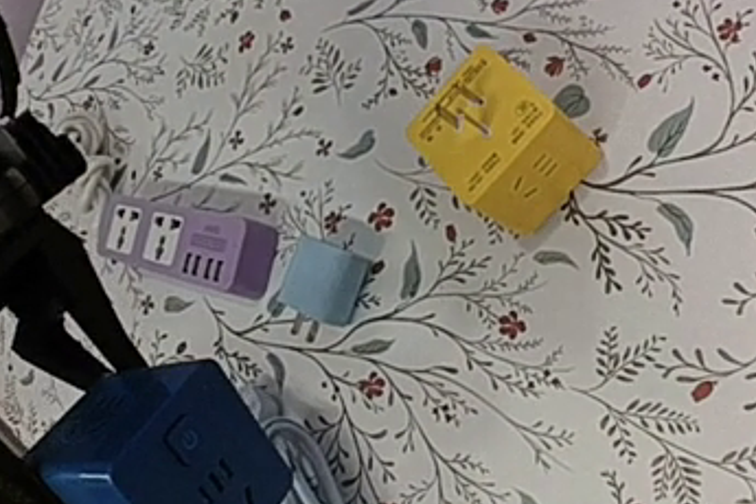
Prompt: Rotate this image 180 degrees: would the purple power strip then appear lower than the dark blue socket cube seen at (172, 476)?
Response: yes

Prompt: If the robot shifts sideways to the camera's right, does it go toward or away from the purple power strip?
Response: away from

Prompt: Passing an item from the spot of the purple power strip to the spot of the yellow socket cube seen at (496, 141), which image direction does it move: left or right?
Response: right

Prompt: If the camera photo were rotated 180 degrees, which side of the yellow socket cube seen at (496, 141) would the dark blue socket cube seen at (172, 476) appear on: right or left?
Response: right

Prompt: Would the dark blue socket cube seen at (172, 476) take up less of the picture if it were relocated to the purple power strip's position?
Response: yes

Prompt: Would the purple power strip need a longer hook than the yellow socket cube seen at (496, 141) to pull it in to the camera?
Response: yes

